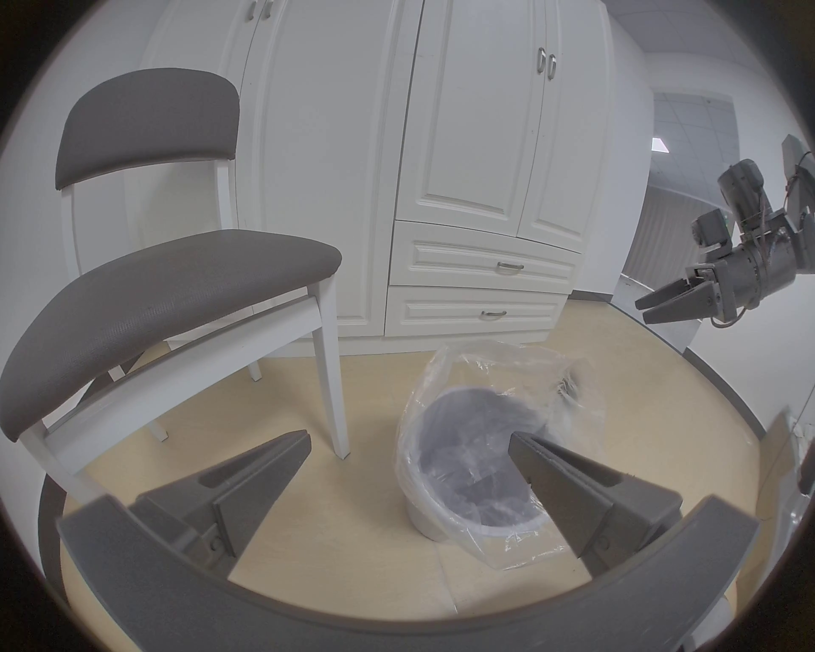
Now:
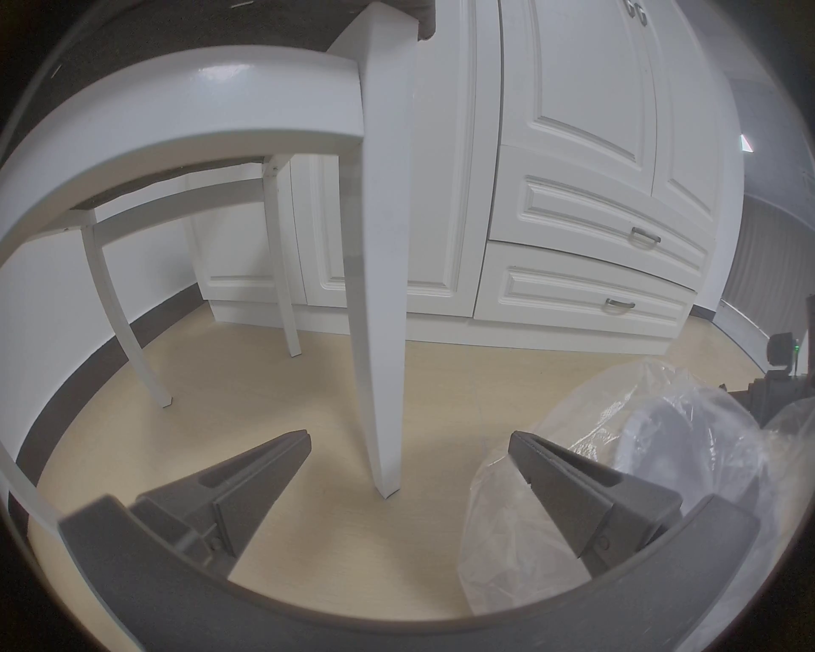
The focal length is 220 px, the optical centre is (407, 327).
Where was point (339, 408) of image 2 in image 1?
[301, 412]
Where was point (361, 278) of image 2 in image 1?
[323, 362]
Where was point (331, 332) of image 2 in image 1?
[280, 357]
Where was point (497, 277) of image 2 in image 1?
[398, 308]
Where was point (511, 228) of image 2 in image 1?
[404, 276]
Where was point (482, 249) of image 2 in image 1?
[385, 291]
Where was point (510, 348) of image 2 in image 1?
[415, 352]
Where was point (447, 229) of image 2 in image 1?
[360, 280]
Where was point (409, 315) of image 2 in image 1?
[339, 338]
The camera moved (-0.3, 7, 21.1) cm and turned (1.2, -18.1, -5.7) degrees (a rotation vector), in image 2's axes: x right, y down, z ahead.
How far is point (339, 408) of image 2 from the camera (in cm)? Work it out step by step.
Same point in image 1: (301, 412)
Lens distortion: too large to triangulate
Estimated depth ≈ 37.0 cm
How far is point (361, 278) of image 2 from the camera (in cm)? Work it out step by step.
Same point in image 1: (323, 362)
Lens distortion: small
Without the rotation = (323, 362) rotated by (-1.2, 18.1, 5.7) degrees = (393, 360)
Parallax in y = 360 - 278 = 82 px
Pixels from centre = 360 - 327 = 33 px
Depth = (focal length · move down - pixels from centre · move ahead) / parallax = (220 · 7 - 33 · 21.1) / 82 = (1540 - 696.3) / 82 = 843.7 / 82 = 10.3 cm
